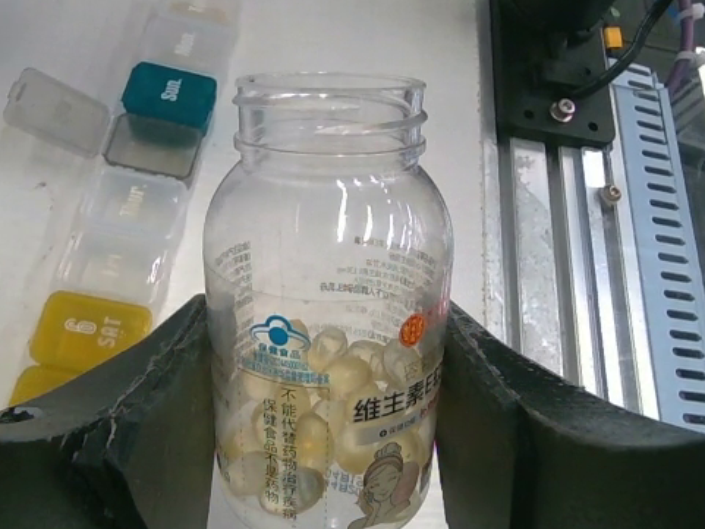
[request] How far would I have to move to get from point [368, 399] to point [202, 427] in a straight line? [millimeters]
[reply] My estimate is 36mm.
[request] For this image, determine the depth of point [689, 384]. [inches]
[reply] The depth is 11.7in.
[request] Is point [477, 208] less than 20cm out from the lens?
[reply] No
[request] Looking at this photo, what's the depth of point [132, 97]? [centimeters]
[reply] 25.3cm from the camera.
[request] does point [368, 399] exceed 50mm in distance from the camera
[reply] Yes
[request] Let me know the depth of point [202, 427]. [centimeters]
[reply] The camera is 11.6cm from point [202, 427].
